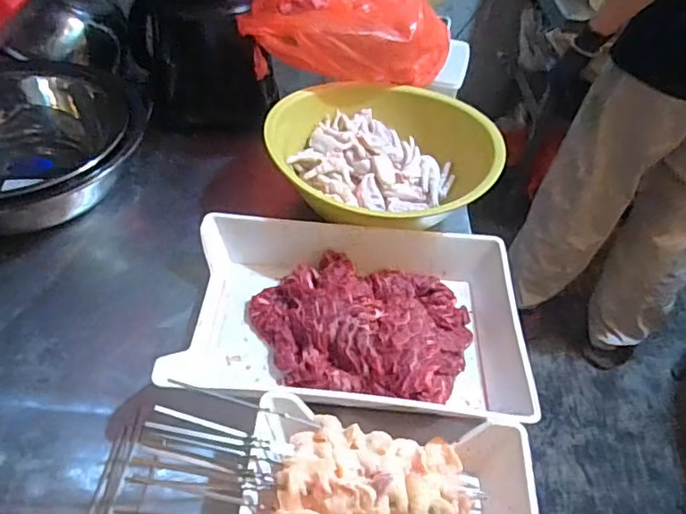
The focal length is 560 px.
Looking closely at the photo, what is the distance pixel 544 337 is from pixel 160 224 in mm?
1273

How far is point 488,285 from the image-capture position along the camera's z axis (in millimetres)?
731

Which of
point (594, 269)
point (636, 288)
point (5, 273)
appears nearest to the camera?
point (5, 273)

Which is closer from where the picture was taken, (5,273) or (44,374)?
(44,374)

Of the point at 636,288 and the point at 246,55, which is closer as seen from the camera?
the point at 246,55

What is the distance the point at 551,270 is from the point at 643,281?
0.229 metres

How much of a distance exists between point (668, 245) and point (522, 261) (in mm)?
345

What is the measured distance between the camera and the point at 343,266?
69.9 cm

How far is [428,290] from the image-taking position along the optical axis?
71.8cm

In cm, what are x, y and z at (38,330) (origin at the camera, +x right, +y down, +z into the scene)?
(-35.4, 8.5, 64.8)

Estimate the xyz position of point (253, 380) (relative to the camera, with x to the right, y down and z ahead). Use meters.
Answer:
(-0.100, 0.137, 0.626)

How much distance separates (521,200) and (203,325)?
142.8 cm

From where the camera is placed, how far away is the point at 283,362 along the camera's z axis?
0.627 metres

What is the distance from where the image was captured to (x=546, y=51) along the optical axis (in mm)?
1904

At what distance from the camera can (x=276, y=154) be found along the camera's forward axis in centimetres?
76.1

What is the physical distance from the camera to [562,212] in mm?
1401

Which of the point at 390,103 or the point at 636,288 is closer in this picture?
the point at 390,103

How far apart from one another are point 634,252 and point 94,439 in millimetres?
1334

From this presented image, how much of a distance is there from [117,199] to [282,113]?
273 mm

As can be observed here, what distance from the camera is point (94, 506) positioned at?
0.521 metres

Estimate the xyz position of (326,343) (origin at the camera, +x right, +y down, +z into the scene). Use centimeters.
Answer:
(-1.8, 9.7, 63.0)

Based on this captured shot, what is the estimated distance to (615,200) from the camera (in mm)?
1329

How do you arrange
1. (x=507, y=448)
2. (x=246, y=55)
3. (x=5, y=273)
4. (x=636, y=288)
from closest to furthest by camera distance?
1. (x=507, y=448)
2. (x=5, y=273)
3. (x=246, y=55)
4. (x=636, y=288)
